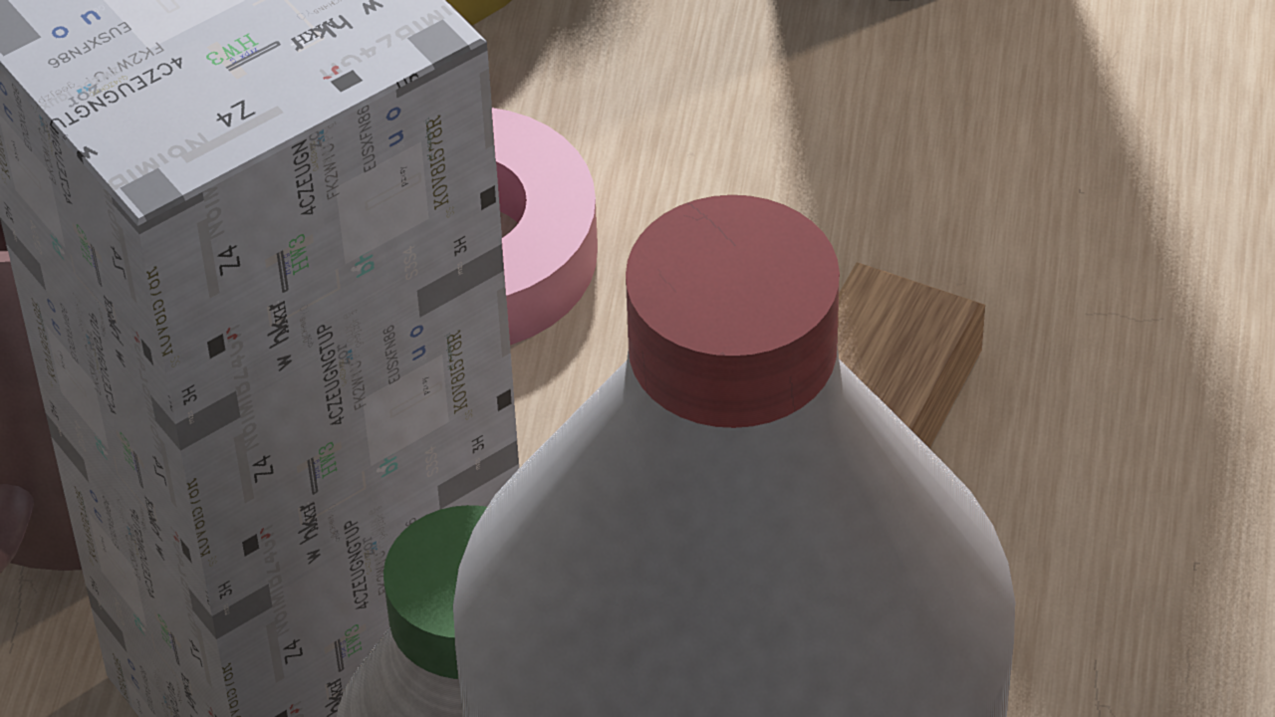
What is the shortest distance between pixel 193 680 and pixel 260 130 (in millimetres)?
163

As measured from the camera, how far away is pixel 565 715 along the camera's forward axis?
0.547m

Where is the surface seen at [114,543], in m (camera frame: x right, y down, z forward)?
(-0.112, 0.039, 0.781)

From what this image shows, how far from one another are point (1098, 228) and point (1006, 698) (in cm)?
37.3

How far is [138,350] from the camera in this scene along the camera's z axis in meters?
0.689

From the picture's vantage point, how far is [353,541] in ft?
2.475

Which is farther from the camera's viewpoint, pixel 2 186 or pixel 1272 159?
pixel 1272 159

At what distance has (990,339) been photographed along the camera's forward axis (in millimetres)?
910

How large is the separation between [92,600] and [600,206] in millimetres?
188

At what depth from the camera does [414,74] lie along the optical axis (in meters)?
0.671

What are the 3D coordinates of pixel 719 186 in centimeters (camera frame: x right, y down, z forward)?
(2.1, -4.4, 94.5)

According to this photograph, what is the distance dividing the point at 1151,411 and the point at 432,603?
28.7cm

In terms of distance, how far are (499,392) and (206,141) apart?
0.114m

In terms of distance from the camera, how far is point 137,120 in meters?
0.665

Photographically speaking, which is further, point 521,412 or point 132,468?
point 521,412

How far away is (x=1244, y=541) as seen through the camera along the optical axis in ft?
2.849

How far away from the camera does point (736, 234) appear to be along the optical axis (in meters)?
0.518

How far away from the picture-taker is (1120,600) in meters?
0.858

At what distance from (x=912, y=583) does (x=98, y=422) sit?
0.819 feet

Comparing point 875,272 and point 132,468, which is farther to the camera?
point 875,272

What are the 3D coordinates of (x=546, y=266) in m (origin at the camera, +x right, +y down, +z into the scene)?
(-0.023, -0.023, 0.904)
